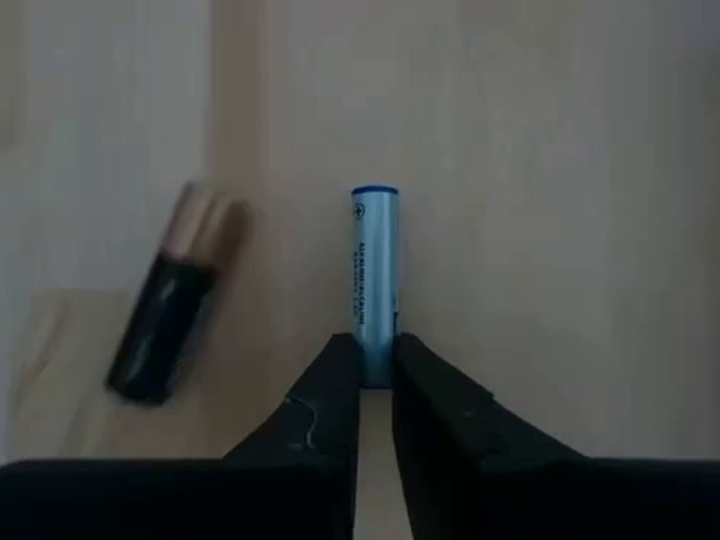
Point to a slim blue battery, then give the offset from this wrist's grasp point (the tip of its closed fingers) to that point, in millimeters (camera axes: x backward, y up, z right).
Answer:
(374, 270), offset (10, 19, 1)

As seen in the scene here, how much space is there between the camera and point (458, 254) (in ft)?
0.377

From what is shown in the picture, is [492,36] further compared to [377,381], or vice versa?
[492,36]

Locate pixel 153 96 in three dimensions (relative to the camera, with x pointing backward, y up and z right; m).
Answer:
(-0.114, 0.042, -0.049)

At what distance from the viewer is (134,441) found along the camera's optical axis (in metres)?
0.108

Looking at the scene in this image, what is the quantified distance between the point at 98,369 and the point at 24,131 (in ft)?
0.198

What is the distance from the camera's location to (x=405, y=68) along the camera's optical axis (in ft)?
0.383

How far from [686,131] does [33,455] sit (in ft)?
0.557

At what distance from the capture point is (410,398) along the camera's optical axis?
0.276ft

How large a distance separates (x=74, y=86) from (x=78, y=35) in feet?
0.042

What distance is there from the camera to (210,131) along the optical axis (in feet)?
0.373

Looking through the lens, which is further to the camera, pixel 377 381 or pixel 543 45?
pixel 543 45

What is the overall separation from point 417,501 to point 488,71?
9.5 cm

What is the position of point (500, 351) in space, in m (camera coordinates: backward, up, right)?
(-0.114, -0.019, 0.032)

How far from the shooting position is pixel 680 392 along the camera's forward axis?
0.379 feet

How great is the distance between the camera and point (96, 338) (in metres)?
0.109

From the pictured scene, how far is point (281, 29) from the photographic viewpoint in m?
0.116
